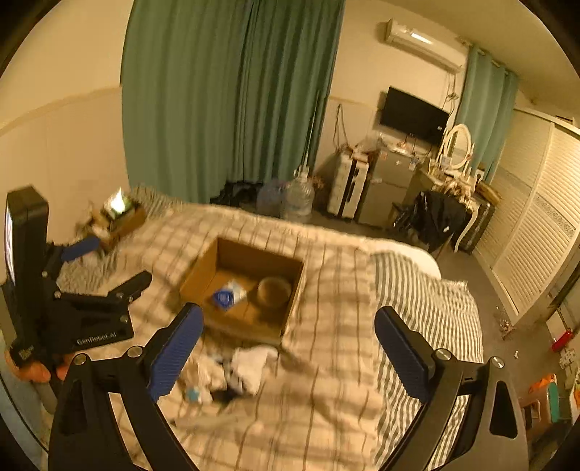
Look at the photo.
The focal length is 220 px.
The open cardboard box @ 198,275 or the spot at 210,412, which one's closer? Use a full sentence. Answer: From the camera's viewpoint, the closer of the spot at 210,412 and the open cardboard box @ 198,275 is the spot at 210,412.
Tell me the distance from the camera to the spot at 223,357. Use mm. Use a full sentence. Answer: Looking through the camera, the spot at 223,357 is about 419mm away.
Compare the depth of the spot at 354,418 and the spot at 205,325. Which is farther? Use a full sentence. Answer: Comparing how far the spot at 354,418 and the spot at 205,325 are from the camera, the farther is the spot at 205,325.
